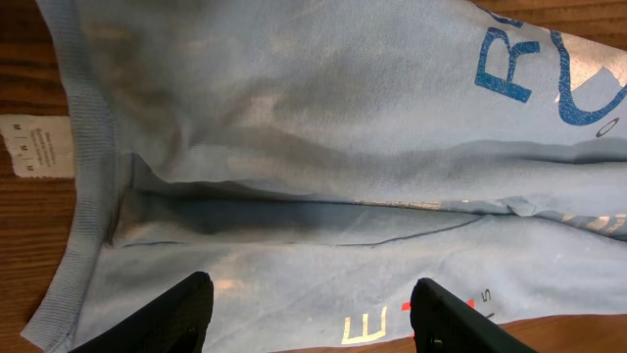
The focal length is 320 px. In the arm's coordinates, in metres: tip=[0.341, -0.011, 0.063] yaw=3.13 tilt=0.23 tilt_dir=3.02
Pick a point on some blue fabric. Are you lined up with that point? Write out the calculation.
Blue fabric: pixel (323, 147)
Spot straight below the gripper: (283, 189)
Gap right in the image ~ 0.019 m
Gap up in the image ~ 0.020 m
Image right, in the arm's axes = (cos(yaw), sin(yaw)) = (cos(3.13), sin(3.13)) = (-1.000, 0.012)
Image up, in the arm's axes = (-sin(yaw), cos(yaw)) = (-0.012, -1.000)
Move = gap right * image right + gap up * image up = 0.019 * (-1.000, 0.012) + 0.020 * (-0.012, -1.000) = (-0.019, -0.020) m
Target = tip + move = (0.341, -0.011) + (-0.019, -0.020) = (0.322, -0.031) m
Length of the move = sqrt((-0.019)**2 + (-0.020)**2) = 0.028 m
Lined up (within 0.02 m)? 0.028 >= 0.02, so no
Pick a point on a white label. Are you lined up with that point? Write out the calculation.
White label: pixel (35, 145)
Spot straight below the gripper: (283, 189)
Gap right in the image ~ -0.097 m
Gap up in the image ~ 0.026 m
Image right, in the arm's axes = (cos(yaw), sin(yaw)) = (cos(3.13), sin(3.13)) = (-1.000, 0.012)
Image up, in the arm's axes = (-sin(yaw), cos(yaw)) = (-0.012, -1.000)
Move = gap right * image right + gap up * image up = -0.097 * (-1.000, 0.012) + 0.026 * (-0.012, -1.000) = (0.097, -0.027) m
Target = tip + move = (0.341, -0.011) + (0.097, -0.027) = (0.438, -0.038) m
Length of the move = sqrt(0.097**2 + (-0.027)**2) = 0.101 m
Lined up (within 0.02 m)? 0.101 >= 0.02, so no
